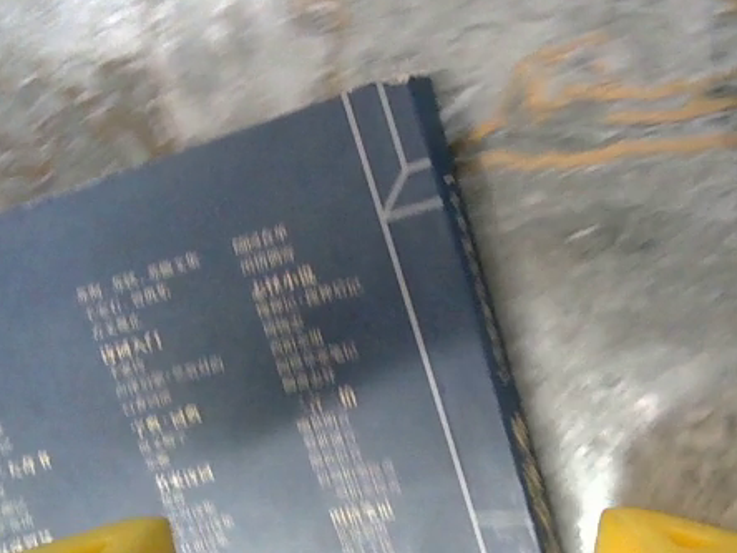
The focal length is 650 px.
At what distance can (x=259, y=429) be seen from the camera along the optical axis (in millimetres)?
104

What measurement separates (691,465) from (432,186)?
0.174 feet

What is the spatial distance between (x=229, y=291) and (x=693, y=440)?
0.231ft

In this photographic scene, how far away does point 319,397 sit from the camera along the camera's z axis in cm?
10.0

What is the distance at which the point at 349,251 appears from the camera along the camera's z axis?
0.313 feet

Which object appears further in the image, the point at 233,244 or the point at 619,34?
the point at 233,244

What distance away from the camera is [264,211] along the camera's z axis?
98mm

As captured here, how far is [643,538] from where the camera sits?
7.8 centimetres

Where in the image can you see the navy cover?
(224, 397)

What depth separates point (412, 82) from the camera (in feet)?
0.30

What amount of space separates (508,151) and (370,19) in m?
0.03

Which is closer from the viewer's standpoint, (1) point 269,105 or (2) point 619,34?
(2) point 619,34

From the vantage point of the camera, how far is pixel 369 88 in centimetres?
9.1

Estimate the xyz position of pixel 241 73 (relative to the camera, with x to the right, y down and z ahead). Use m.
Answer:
(-0.022, -0.035, 0.113)

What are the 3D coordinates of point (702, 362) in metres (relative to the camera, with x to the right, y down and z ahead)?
(0.044, 0.011, 0.084)

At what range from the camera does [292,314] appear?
99 mm

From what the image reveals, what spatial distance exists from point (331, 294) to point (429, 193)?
2.1 cm
